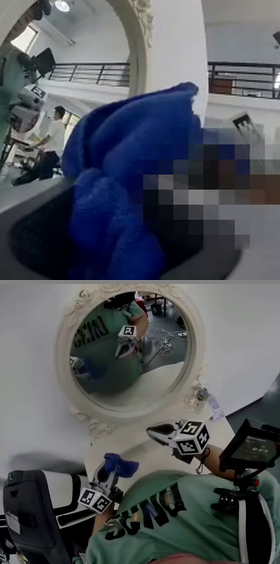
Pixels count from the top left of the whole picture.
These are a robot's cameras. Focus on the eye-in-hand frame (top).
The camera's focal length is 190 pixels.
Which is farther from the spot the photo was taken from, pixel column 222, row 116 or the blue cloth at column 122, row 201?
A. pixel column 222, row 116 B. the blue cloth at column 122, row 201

A

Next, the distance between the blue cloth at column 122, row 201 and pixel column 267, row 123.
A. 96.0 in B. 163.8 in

B

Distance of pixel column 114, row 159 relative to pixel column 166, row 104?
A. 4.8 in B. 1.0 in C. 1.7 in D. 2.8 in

C

